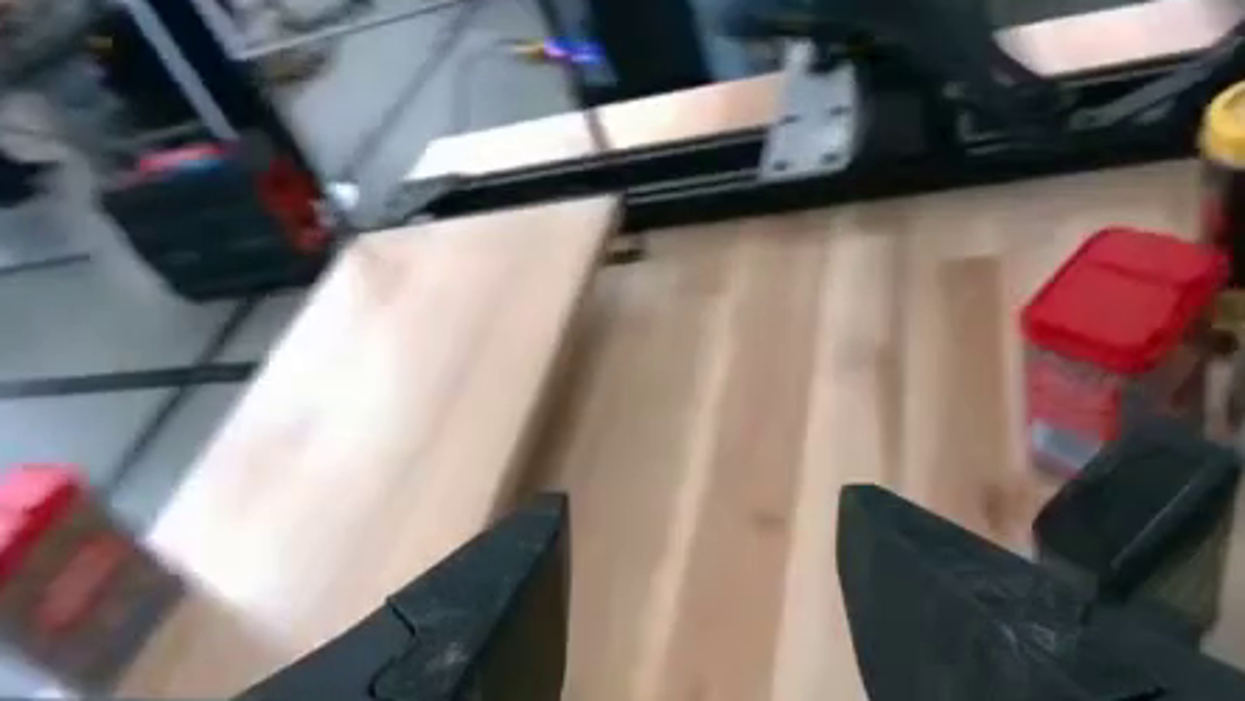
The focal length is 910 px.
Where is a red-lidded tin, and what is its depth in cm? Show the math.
Position in the image: (1114, 321)
Endpoints: (1028, 340), (1205, 370)
Size in the image = sqrt((1205 - 1028)^2 + (370 - 340)^2) = 180 px
Real size: about 6.5 cm
Depth = focal length * real size / size in the image = 910 * 6.5 / 180 = 32.9 cm
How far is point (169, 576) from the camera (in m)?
0.41
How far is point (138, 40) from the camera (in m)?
3.03
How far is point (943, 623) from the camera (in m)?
0.08
